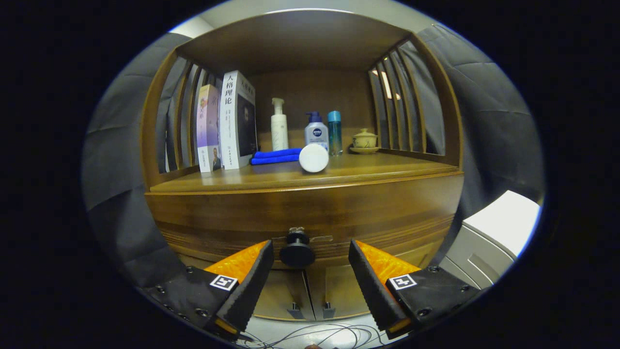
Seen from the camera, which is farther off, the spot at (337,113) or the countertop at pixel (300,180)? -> the spot at (337,113)
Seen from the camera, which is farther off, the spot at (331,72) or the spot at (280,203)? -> the spot at (331,72)
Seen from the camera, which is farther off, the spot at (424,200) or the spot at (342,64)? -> the spot at (342,64)
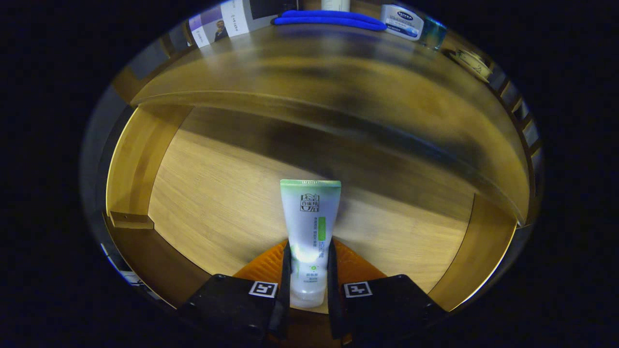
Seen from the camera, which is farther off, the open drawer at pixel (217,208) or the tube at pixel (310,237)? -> the open drawer
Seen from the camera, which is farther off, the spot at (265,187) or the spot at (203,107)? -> the spot at (203,107)
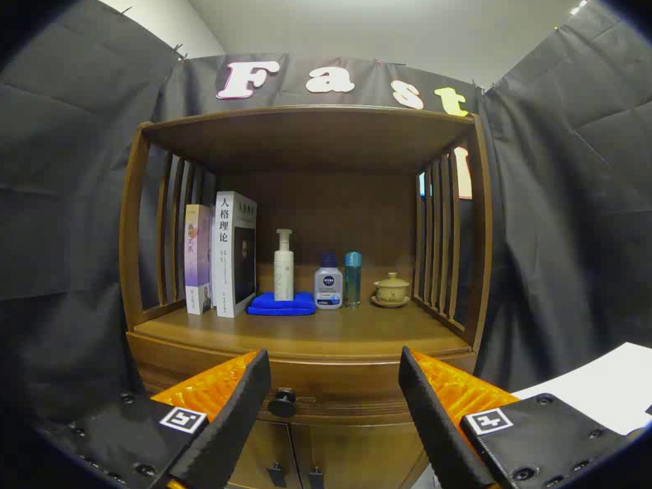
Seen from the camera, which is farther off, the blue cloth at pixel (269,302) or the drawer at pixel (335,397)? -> the blue cloth
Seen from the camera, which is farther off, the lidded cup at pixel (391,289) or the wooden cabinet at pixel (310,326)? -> the lidded cup
